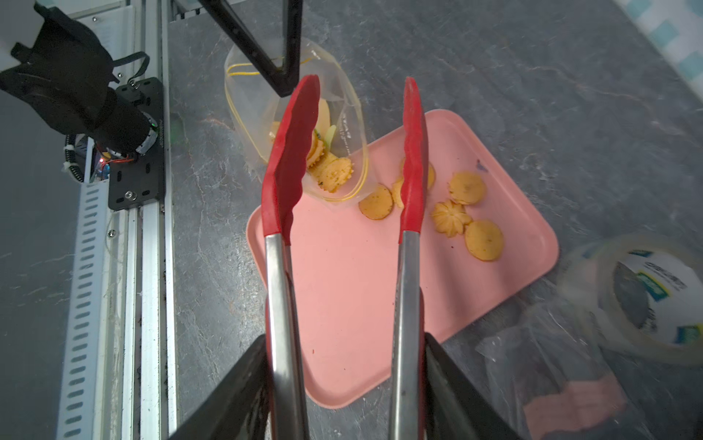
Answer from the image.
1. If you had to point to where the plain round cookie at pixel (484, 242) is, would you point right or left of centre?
right
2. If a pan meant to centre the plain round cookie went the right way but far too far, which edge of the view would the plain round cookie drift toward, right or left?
left
